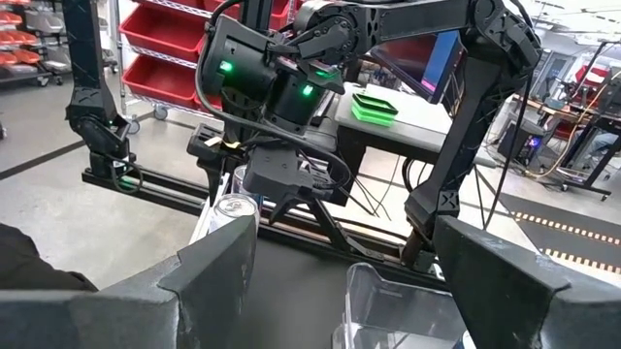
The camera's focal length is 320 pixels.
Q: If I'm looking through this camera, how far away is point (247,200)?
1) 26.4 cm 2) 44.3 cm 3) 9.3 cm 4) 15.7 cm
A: 2)
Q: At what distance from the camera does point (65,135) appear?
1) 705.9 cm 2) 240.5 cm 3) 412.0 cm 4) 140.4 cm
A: 2)
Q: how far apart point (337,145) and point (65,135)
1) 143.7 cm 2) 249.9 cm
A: 2)
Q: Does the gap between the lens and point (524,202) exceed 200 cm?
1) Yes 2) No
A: 1)
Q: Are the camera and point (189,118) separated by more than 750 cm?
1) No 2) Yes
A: 1)
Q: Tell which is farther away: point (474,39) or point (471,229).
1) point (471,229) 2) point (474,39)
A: 2)
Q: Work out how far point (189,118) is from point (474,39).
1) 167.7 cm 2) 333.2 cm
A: 2)
